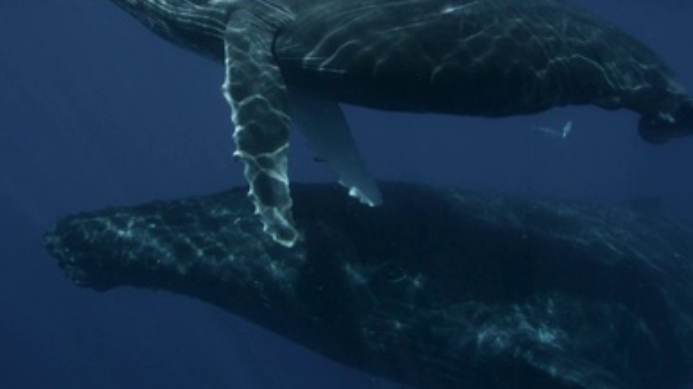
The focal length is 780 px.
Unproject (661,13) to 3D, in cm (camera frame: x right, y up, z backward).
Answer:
(2001, 1156, -5162)

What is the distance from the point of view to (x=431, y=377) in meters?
8.67

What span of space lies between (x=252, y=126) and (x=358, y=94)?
138 centimetres

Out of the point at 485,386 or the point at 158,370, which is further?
the point at 158,370

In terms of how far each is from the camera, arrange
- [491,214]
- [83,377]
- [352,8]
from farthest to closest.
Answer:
1. [83,377]
2. [491,214]
3. [352,8]

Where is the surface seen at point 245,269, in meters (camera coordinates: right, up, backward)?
(-1.10, -0.82, -8.38)

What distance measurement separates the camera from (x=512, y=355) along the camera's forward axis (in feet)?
26.2

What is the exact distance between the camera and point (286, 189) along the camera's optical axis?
21.6 ft

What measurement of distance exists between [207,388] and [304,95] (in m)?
19.7

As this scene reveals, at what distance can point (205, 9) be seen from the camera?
9.09 meters

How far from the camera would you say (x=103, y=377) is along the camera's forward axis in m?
27.1

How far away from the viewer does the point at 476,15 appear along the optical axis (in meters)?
7.91

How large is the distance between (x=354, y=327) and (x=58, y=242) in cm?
345

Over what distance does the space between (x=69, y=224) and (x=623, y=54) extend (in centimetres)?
638

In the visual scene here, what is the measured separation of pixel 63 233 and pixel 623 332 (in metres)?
6.48

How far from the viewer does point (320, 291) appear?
26.9ft

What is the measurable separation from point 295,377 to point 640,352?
15.5 metres

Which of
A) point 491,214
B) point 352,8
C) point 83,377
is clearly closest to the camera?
point 352,8

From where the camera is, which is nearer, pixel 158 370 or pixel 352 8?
pixel 352 8

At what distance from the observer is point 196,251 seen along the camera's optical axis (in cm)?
852

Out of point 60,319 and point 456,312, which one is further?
point 60,319

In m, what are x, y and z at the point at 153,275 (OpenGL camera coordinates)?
(-2.14, -0.90, -8.50)

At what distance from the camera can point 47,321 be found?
31864 mm
